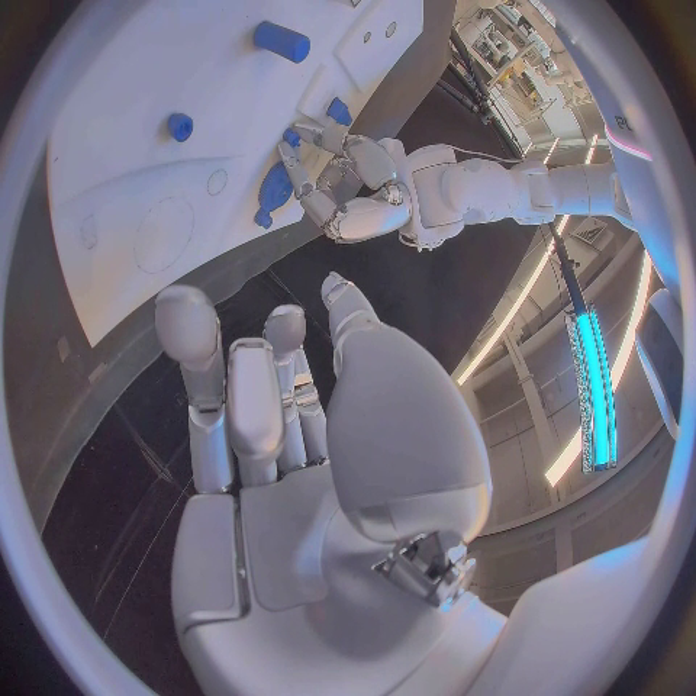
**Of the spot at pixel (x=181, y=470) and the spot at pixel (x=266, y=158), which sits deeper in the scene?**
the spot at pixel (x=181, y=470)

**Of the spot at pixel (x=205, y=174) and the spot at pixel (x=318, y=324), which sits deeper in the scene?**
the spot at pixel (x=318, y=324)

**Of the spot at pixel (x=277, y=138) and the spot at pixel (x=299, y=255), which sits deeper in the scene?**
the spot at pixel (x=299, y=255)

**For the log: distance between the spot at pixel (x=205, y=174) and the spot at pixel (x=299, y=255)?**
0.833 m

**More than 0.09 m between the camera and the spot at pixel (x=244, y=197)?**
yes

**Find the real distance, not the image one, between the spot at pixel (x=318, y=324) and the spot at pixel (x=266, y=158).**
0.775 m

